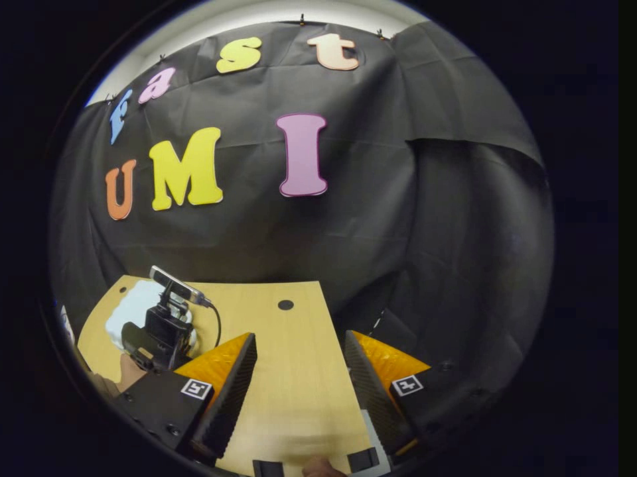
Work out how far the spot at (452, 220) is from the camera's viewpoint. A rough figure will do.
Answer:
About 68 cm.
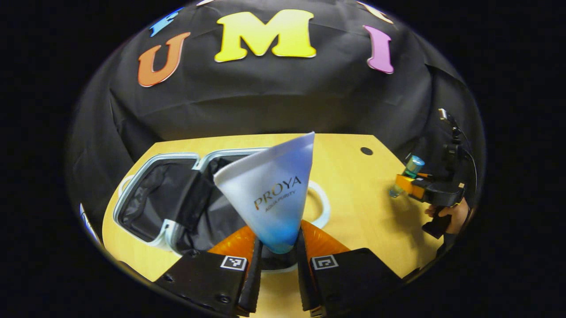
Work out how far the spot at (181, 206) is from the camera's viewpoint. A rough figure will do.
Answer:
About 20 cm.
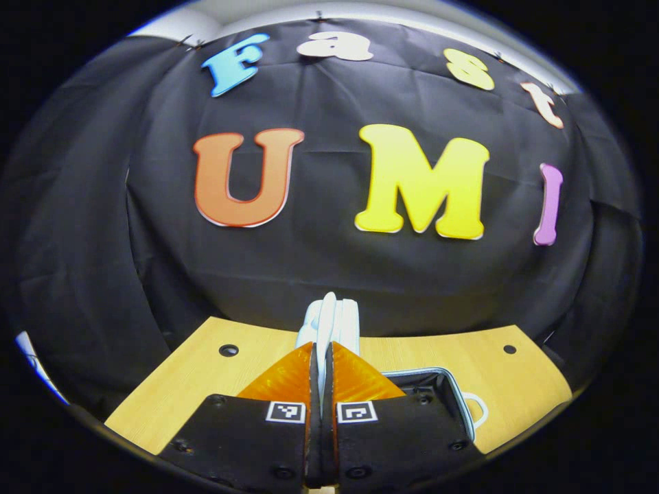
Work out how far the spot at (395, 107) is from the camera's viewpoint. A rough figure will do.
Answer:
About 42 cm.
